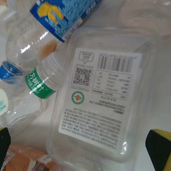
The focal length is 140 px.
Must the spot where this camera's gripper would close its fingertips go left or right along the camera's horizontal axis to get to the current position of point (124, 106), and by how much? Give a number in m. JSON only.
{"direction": "right", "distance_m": 0.037}

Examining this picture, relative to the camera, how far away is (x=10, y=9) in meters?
0.175

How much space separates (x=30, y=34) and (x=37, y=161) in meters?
0.143

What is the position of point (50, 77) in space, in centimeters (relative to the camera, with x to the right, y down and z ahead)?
(-3.9, -0.9, 15.5)

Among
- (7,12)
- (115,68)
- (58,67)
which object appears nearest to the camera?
(115,68)

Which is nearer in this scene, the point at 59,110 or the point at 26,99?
the point at 59,110

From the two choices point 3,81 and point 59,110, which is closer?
point 59,110

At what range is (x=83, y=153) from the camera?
0.551ft

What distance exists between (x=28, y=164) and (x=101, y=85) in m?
0.114

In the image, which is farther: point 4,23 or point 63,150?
point 4,23

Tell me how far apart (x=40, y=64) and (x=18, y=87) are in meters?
0.038

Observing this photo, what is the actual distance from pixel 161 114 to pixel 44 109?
0.491 ft

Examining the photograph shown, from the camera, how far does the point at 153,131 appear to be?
0.089 meters

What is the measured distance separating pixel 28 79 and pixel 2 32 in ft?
0.282

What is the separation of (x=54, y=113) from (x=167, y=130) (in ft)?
0.450

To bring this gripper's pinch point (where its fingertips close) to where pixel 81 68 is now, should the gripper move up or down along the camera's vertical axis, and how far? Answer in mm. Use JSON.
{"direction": "up", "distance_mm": 49}

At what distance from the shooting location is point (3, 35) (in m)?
0.186

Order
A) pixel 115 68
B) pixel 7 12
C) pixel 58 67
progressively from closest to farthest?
pixel 115 68, pixel 58 67, pixel 7 12

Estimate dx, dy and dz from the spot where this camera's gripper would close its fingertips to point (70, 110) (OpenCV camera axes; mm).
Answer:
(-9, -10, 38)

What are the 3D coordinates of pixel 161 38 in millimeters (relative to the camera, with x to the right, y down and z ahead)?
(85, -52, 161)

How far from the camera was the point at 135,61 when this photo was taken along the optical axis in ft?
0.386

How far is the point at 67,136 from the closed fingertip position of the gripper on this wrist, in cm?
4.0

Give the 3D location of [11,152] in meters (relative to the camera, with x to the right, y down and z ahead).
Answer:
(-0.092, 0.083, 0.166)

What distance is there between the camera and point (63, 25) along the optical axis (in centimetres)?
15.9

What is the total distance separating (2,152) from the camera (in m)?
0.084

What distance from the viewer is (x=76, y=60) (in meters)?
0.135

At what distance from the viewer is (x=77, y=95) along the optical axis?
0.131 m
